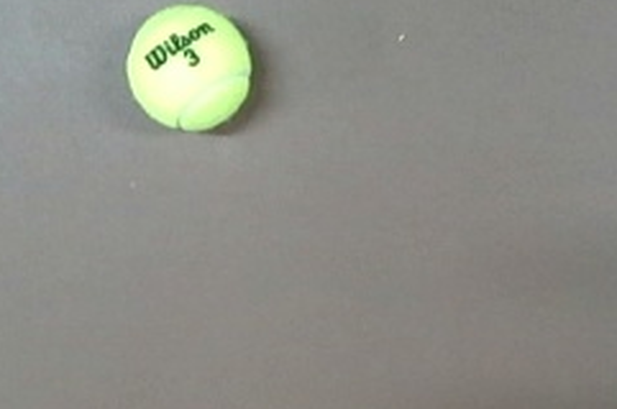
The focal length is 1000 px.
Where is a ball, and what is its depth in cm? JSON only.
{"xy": [188, 57], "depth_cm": 52.9}
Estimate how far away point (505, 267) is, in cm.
61.0
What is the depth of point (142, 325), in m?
0.62
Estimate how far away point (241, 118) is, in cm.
59.5
